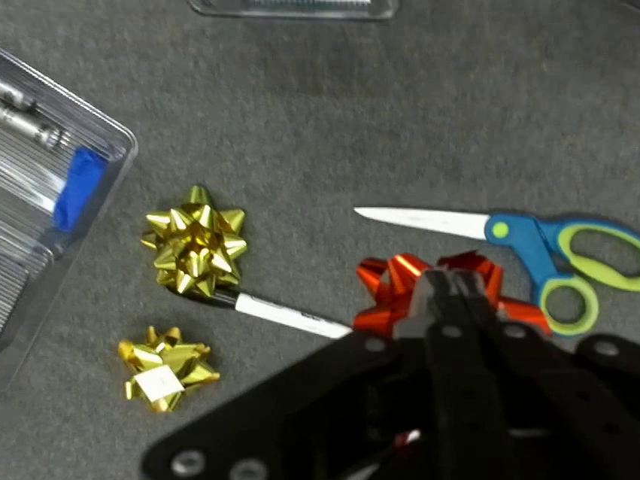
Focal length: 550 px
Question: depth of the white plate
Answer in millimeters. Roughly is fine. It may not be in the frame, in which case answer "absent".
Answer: absent

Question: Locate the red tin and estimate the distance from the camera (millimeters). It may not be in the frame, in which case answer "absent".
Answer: absent

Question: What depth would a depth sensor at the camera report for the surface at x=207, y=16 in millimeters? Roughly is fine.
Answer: The z-distance from the camera to the surface at x=207, y=16 is 334 mm.

